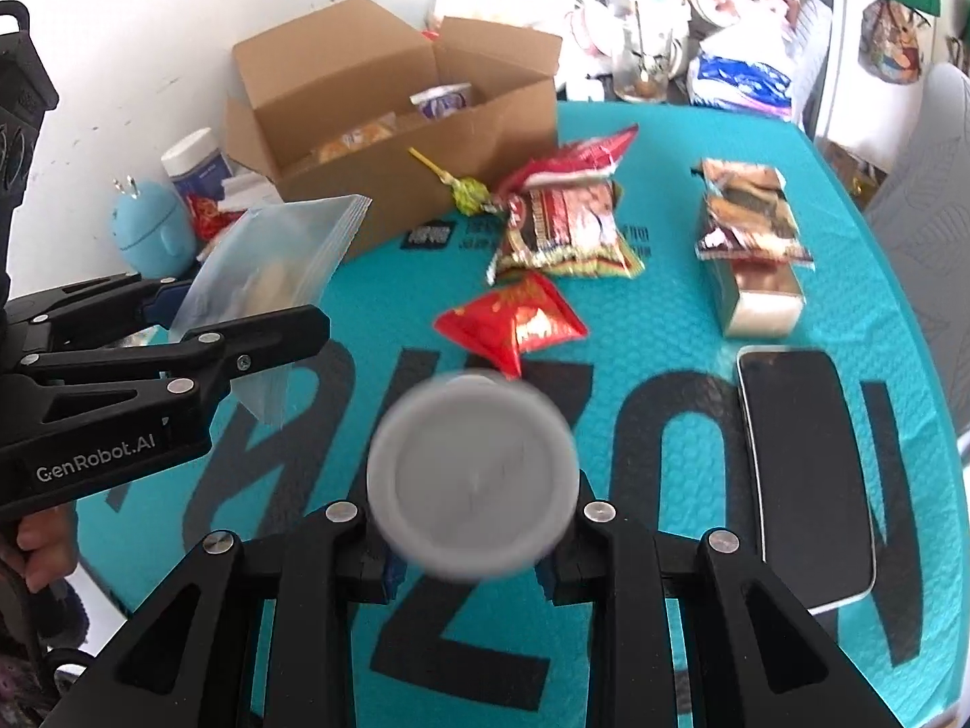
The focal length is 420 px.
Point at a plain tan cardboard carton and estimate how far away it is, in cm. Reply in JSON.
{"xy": [345, 65], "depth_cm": 40.6}
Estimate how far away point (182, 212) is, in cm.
34.7
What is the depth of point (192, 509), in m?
0.191
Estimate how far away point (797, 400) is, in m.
0.168
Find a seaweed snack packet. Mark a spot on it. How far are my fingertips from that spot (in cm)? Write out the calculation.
Where the fingertips would meet: at (474, 438), depth ≈ 12.9 cm
Seaweed snack packet: at (518, 318), depth ≈ 20.9 cm
Ahead = object depth − fingertip depth = 20.9 − 12.9 = 8.0 cm
Right of the fingertips ≈ 2.3 cm
Down from the fingertips ≈ -3.9 cm
Distance = √(ahead² + right² + down²) = √(8.0² + 2.3² + (-3.9)²) = 9.2 cm
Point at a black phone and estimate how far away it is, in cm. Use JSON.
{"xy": [810, 431], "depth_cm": 15.5}
